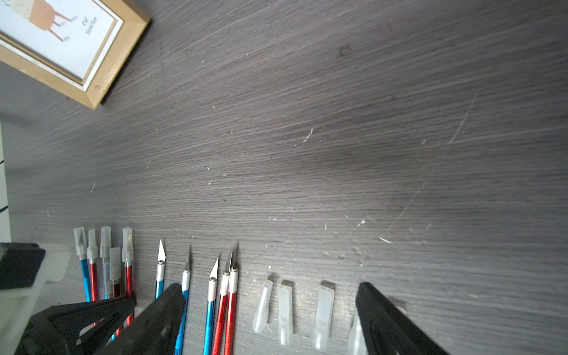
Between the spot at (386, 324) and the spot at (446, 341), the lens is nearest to the spot at (386, 324).
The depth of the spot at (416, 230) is 13 cm.
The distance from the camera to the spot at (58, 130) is 36 cm.
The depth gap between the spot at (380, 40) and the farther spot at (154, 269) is 12 cm.
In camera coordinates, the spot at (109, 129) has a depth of 29 cm.
